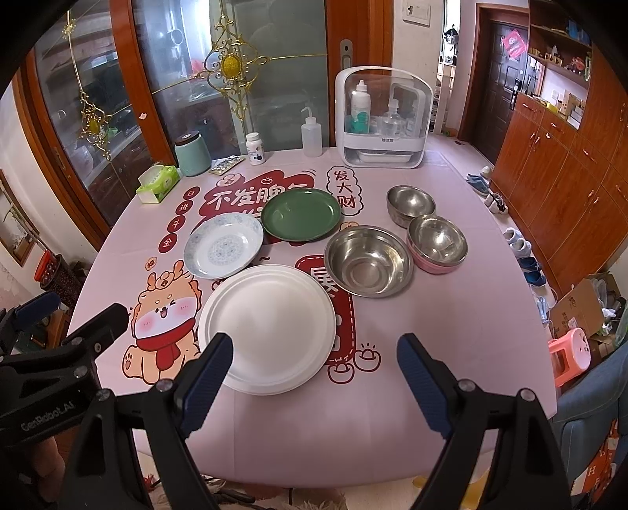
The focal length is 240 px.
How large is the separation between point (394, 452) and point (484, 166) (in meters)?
3.023

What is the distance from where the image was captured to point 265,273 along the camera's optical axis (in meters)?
0.432

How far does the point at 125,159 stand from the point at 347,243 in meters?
1.872

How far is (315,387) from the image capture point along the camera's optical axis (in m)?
0.325

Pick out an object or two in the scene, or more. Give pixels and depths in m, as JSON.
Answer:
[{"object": "large steel bowl", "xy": [369, 260], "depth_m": 0.452}, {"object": "green plate", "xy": [300, 214], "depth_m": 0.534}, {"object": "blue-patterned plate", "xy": [223, 244], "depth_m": 0.490}, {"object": "large white plate", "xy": [269, 325], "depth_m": 0.384}, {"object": "small steel bowl", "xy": [410, 204], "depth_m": 0.493}, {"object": "pink-sided steel bowl", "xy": [438, 241], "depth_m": 0.419}]

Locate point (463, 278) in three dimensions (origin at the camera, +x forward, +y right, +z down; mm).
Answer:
(418, 300, 17)

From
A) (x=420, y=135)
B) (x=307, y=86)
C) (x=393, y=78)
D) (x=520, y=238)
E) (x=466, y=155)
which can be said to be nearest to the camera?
(x=393, y=78)

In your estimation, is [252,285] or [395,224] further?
[395,224]

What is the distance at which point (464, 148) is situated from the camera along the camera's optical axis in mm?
2359

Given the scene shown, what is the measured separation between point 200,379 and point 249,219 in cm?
45.7

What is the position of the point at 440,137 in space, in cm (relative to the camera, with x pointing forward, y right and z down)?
(251.5, 167.3, -177.2)

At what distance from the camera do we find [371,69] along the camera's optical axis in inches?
17.55

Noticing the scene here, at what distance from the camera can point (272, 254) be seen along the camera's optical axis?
477 mm

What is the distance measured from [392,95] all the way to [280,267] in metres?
0.547

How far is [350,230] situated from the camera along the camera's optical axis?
0.435 m

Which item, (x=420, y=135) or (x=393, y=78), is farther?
(x=420, y=135)

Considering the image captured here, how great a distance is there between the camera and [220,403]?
309mm

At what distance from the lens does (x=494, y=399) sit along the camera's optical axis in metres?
0.063
